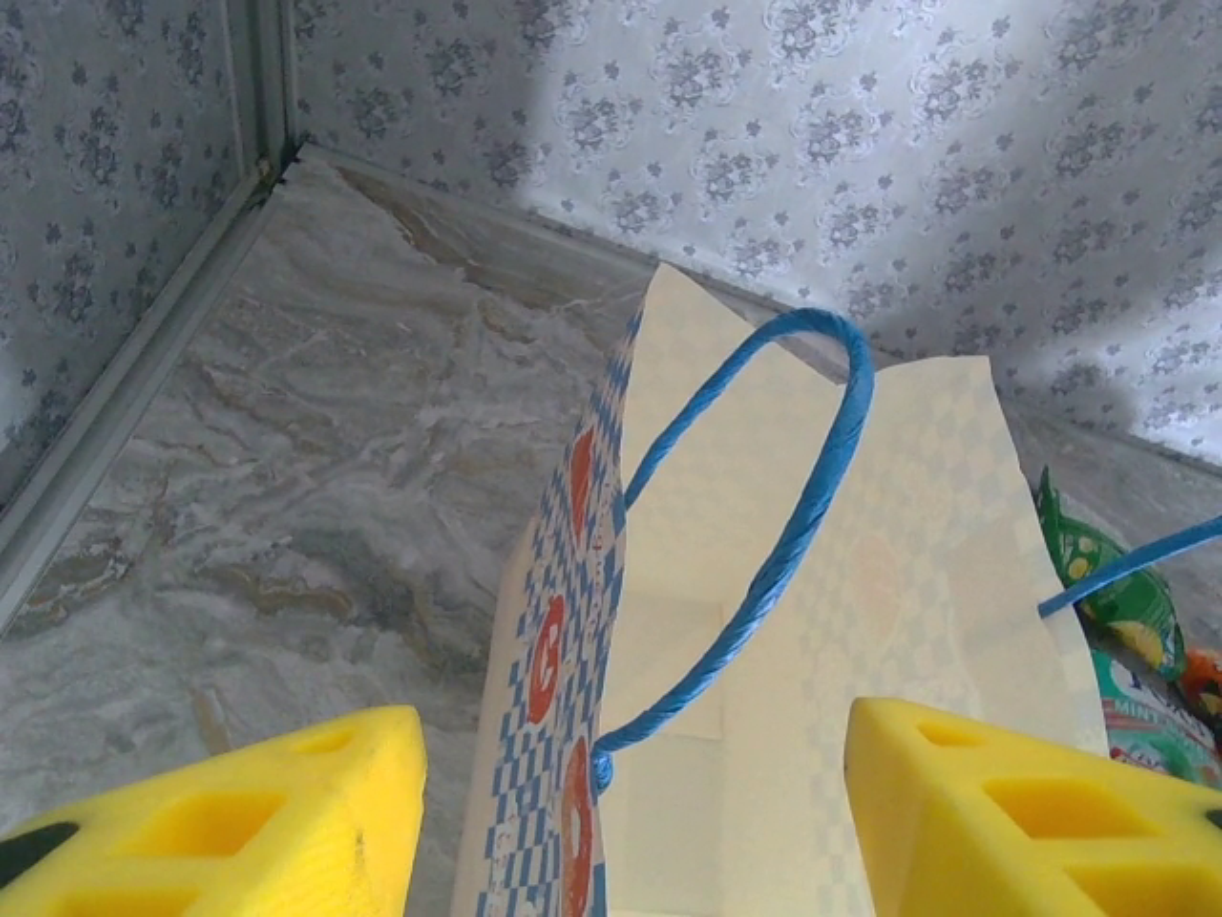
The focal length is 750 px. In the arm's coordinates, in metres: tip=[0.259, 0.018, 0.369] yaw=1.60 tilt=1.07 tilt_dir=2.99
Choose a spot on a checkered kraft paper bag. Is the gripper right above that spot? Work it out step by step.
Checkered kraft paper bag: at (718, 816)
Going straight down, the gripper lands at: (408, 903)
Offset right in the picture ≈ 0.174 m
Offset up in the picture ≈ 0.049 m
Picture right, in the arm's axes = (cos(yaw), sin(yaw)) = (cos(1.60), sin(1.60)) = (-0.029, 1.000)
Picture up, in the arm's axes = (-sin(yaw), cos(yaw)) = (-1.000, -0.029)
Move = offset right * picture right + offset up * picture up = 0.174 * (-0.029, 1.000) + 0.049 * (-1.000, -0.029) = (-0.054, 0.173) m
Target = tip + move = (0.259, 0.018) + (-0.054, 0.173) = (0.205, 0.191) m
Distance to move = sqrt((-0.054)^2 + 0.173^2) = 0.181 m
Lined up (within 0.02 m)? 0.181 >= 0.02, so no
